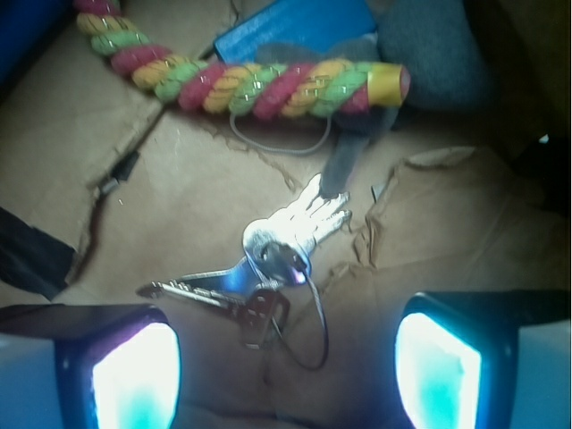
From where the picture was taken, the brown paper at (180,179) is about 0.13 m away.
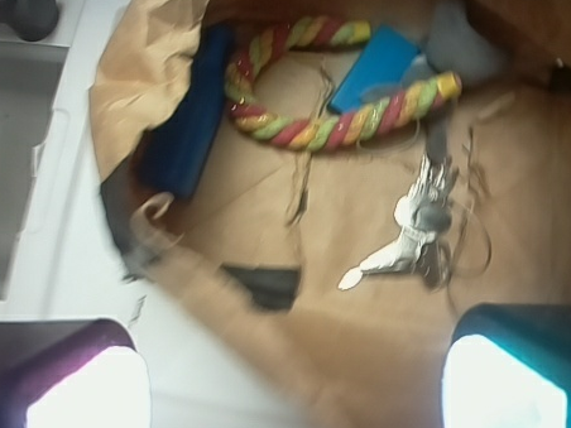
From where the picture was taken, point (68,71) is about 0.28 m away.
